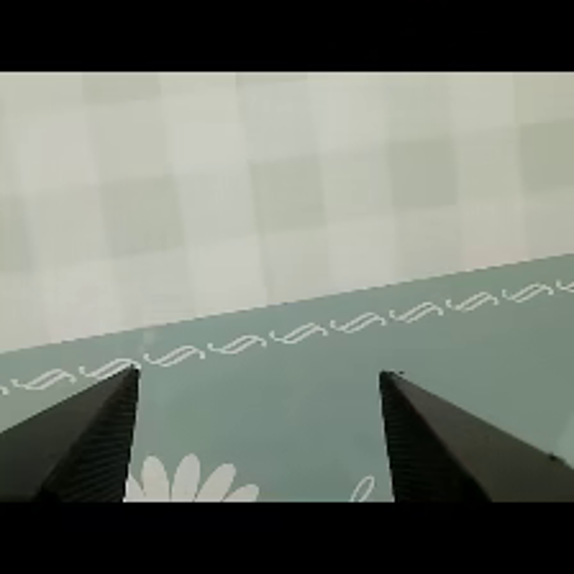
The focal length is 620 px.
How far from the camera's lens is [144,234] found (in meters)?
0.325

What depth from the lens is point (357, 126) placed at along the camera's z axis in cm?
33.5

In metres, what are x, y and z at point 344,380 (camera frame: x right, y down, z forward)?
(0.044, 0.048, 0.352)

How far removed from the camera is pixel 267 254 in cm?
33.7

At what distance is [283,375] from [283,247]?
0.072 m

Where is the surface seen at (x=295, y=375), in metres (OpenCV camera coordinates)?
(0.016, 0.044, 0.347)

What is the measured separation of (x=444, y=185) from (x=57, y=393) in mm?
241

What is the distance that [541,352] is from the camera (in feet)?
1.208

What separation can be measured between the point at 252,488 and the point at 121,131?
207 mm

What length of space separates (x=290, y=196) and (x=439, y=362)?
130 mm

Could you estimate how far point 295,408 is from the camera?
1.144ft

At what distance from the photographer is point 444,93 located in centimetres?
34.0

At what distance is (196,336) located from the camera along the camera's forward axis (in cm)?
33.6

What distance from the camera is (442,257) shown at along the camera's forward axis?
1.156 ft

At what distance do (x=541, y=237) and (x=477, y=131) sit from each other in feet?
0.239

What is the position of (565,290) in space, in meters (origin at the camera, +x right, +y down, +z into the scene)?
(0.177, -0.004, 0.366)

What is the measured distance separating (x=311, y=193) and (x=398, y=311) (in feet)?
0.275

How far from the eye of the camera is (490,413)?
0.367 metres
